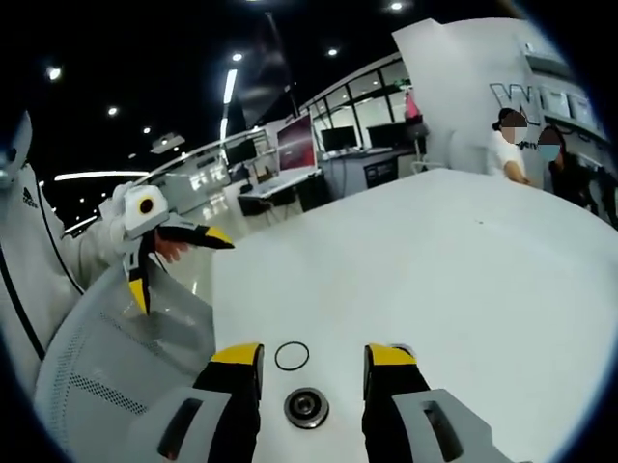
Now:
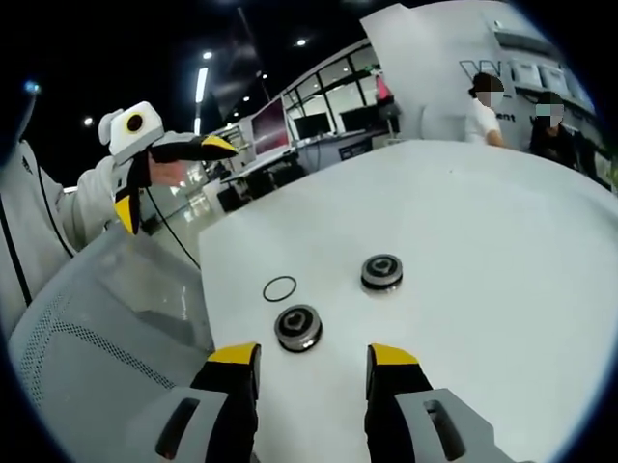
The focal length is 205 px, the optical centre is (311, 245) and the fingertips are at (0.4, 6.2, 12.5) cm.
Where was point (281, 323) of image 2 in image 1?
[291, 405]
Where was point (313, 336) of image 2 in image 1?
[320, 420]
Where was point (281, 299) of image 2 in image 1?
[293, 369]
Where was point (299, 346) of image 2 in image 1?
[307, 426]
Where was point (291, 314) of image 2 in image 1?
[300, 398]
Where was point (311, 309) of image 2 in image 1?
[320, 394]
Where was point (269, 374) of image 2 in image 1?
[277, 440]
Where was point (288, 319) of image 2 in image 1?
[298, 403]
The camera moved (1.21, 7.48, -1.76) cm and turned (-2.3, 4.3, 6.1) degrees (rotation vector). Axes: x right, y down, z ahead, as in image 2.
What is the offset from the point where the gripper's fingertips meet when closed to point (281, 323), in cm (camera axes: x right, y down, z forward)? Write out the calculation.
Match in image 1: (291, 405)
Lens distortion: too large to triangulate
Depth by eye ≈ 17.0 cm
Right of the camera ≈ -2.6 cm
Down from the camera ≈ 6.9 cm
Offset = (right, down, depth) − fingertips = (-2.6, 6.9, 17.0) − (0.4, 6.2, 12.5) = (-3.0, 0.7, 4.5) cm
Between the fingers? no
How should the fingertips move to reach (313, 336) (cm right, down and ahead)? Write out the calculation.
Match in image 1: (320, 420)
Lens distortion: too large to triangulate
Depth by eye ≈ 15.4 cm
Right of the camera ≈ 0.2 cm
Down from the camera ≈ 7.4 cm
Offset = (right, down, depth) − fingertips = (0.2, 7.4, 15.4) − (0.4, 6.2, 12.5) = (-0.2, 1.2, 2.9) cm
Between the fingers? no
